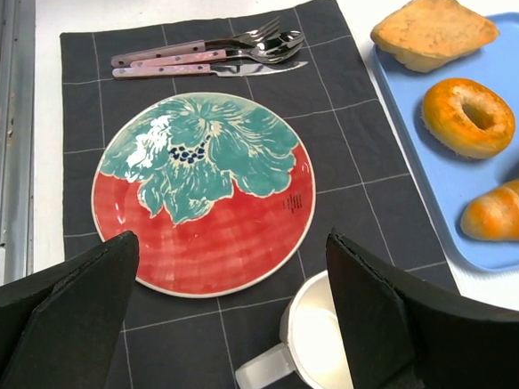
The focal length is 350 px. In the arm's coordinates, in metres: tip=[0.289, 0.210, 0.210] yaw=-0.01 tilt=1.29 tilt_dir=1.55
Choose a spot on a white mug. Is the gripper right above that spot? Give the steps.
White mug: at (318, 340)
Spot straight below the gripper: (233, 299)
Error right in the image ~ 0.073 m
Error up in the image ~ -0.035 m
Image right, in the arm's axes = (cos(yaw), sin(yaw)) = (cos(-0.01), sin(-0.01)) = (1.000, -0.010)
Image up, in the arm's axes = (-sin(yaw), cos(yaw)) = (0.010, 1.000)
Move = error right * image right + error up * image up = 0.073 * (1.000, -0.010) + (-0.035) * (0.010, 1.000) = (0.073, -0.036) m
New position = tip + move = (0.289, 0.210) + (0.073, -0.036) = (0.362, 0.174) m
Length of the move = sqrt(0.073**2 + (-0.036)**2) = 0.081 m
Lined up (within 0.02 m)? 0.081 >= 0.02, so no
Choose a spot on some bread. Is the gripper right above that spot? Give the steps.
Bread: at (500, 210)
Spot straight below the gripper: (233, 299)
Error right in the image ~ 0.251 m
Error up in the image ~ 0.081 m
Image right, in the arm's axes = (cos(yaw), sin(yaw)) = (cos(-0.01), sin(-0.01)) = (1.000, -0.010)
Image up, in the arm's axes = (-sin(yaw), cos(yaw)) = (0.010, 1.000)
Move = error right * image right + error up * image up = 0.251 * (1.000, -0.010) + 0.081 * (0.010, 1.000) = (0.252, 0.078) m
New position = tip + move = (0.289, 0.210) + (0.252, 0.078) = (0.541, 0.288) m
Length of the move = sqrt(0.252**2 + 0.078**2) = 0.264 m
Lined up (within 0.02 m)? 0.264 >= 0.02, so no
